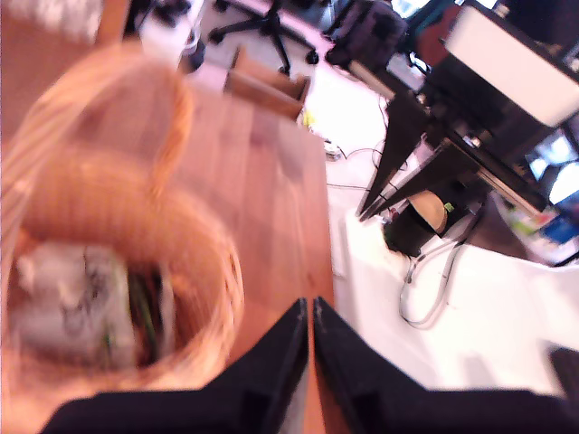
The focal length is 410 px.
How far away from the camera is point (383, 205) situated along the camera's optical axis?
30.4cm

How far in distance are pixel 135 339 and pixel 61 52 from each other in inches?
17.61

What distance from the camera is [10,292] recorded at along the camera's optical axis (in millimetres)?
337

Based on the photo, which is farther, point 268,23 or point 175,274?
point 268,23

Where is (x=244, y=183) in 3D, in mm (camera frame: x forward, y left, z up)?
(560, 70, 54)

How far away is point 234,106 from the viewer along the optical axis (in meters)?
0.661

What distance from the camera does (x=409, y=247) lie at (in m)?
0.566

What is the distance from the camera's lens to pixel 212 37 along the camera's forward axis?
2.239 meters

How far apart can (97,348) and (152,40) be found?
1228mm

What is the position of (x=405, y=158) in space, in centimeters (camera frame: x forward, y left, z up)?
(28.8, -7.7, 4.5)

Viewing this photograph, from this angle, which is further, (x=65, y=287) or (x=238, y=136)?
(x=238, y=136)

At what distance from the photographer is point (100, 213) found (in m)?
0.351

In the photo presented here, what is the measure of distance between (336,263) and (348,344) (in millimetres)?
439

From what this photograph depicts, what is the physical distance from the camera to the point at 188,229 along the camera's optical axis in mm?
338

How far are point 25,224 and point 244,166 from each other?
0.963 ft

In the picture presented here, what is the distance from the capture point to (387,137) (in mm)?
290
